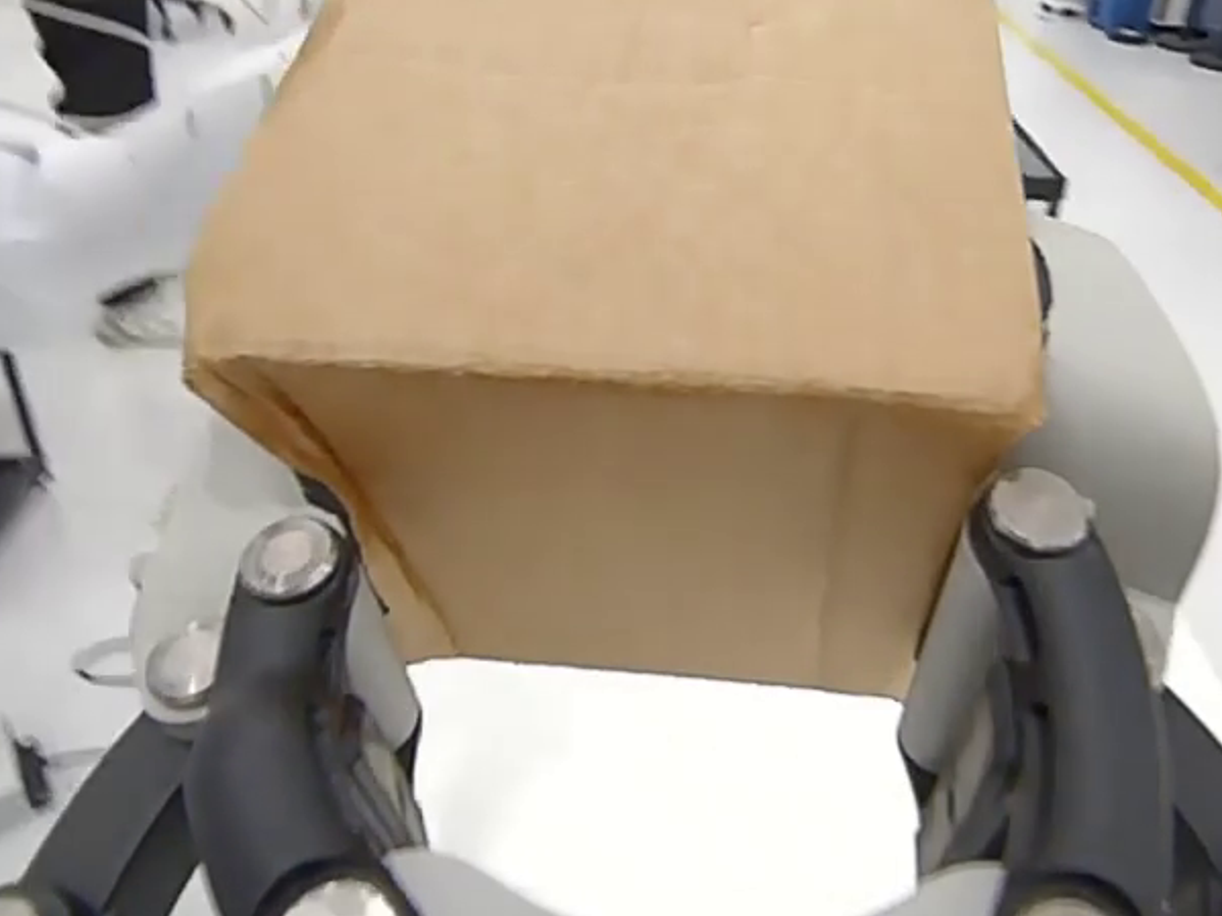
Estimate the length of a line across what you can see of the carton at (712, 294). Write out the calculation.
Physical size ≈ 7.7 cm
Edge pixels: (191, 291), (1035, 297)
Size in the image = √((1035 − 191)² + (297 − 291)²) = 844 px
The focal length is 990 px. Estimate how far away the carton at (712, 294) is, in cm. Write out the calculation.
Depth = focal length × physical size / size in the image = 990 × 7.7 / 844 = 9.0 cm
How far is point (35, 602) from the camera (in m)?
1.56
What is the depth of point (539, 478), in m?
0.10
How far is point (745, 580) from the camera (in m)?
0.11
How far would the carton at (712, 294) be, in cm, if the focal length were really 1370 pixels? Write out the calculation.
Depth = focal length × physical size / size in the image = 1370 × 7.7 / 844 = 12.5 cm
